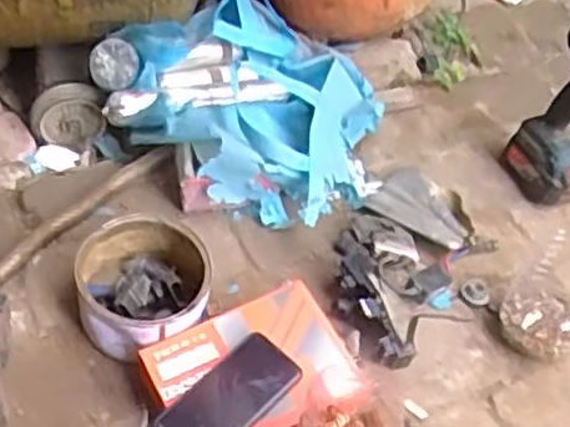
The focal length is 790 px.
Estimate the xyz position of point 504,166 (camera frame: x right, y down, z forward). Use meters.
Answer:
(0.319, -0.069, 1.194)

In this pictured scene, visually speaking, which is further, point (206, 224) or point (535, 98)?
point (535, 98)

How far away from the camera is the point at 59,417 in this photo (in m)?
0.85

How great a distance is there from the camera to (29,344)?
2.974ft

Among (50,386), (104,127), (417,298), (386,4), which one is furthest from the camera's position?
(386,4)

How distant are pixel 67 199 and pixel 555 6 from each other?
93.2cm

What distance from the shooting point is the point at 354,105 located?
1163 mm

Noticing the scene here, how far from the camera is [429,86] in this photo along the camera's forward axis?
1.30 metres

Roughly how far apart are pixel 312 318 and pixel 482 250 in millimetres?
290

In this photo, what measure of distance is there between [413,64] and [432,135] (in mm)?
161

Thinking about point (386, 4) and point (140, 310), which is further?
point (386, 4)

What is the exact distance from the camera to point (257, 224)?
1069 millimetres

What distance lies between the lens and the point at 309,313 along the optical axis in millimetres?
911

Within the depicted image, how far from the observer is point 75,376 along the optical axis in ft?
2.91

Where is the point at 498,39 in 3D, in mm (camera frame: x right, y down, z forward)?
(368, -303, 1424)

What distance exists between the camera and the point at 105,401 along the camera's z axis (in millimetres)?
872

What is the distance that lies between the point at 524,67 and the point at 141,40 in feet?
2.17

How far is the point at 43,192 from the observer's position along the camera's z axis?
106.5cm

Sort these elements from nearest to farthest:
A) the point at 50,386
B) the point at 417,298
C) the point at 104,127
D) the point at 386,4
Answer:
the point at 50,386, the point at 417,298, the point at 104,127, the point at 386,4

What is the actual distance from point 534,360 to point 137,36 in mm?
642

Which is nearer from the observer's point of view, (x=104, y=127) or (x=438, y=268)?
(x=438, y=268)

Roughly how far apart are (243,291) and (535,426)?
37.4 centimetres

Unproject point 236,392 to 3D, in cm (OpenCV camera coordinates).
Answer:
(-5.2, 19.1, 83.6)
